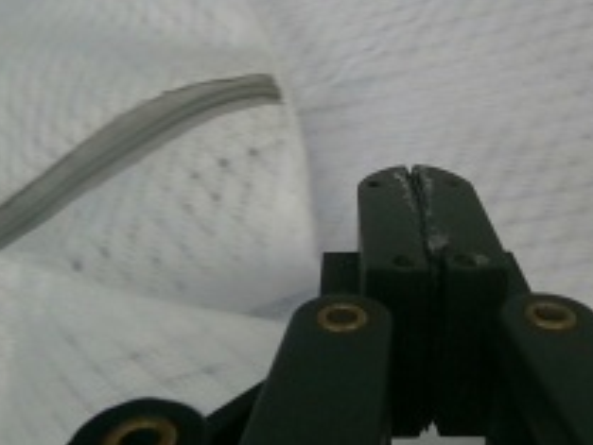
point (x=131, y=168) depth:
6 in
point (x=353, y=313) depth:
3 in
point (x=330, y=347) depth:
3 in
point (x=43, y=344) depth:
5 in
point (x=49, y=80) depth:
8 in
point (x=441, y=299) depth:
3 in
